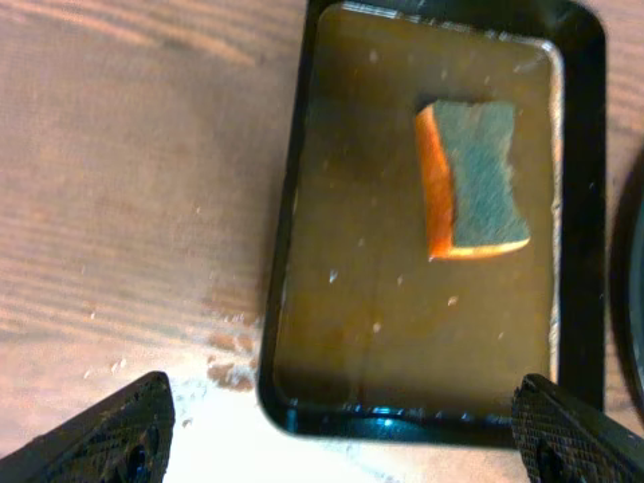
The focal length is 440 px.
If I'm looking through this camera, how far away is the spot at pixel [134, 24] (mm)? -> 274
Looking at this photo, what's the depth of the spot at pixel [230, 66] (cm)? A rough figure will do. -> 28
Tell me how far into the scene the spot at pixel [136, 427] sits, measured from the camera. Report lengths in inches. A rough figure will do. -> 3
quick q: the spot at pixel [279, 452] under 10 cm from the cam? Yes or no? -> no
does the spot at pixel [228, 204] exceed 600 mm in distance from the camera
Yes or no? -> no
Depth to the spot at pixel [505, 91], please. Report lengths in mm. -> 287
